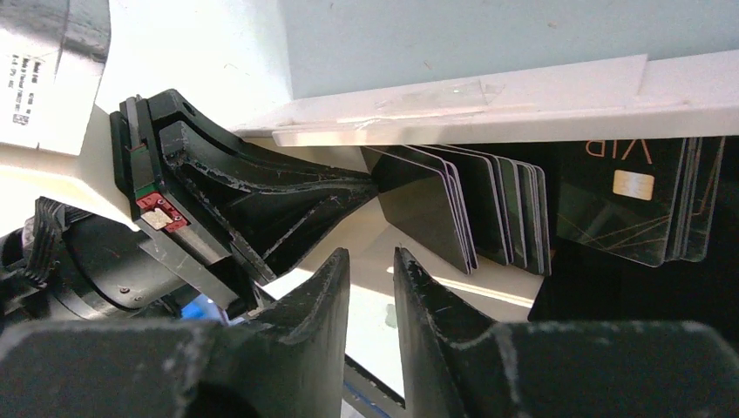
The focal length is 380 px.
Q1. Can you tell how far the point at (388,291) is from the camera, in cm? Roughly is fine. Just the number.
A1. 19

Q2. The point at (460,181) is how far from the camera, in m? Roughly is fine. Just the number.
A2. 0.16

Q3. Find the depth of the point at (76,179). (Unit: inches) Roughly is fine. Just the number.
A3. 4

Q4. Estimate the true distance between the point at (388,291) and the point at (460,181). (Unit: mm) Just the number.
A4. 67

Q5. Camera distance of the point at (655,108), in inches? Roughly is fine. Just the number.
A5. 3

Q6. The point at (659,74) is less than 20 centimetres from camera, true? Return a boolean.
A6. true

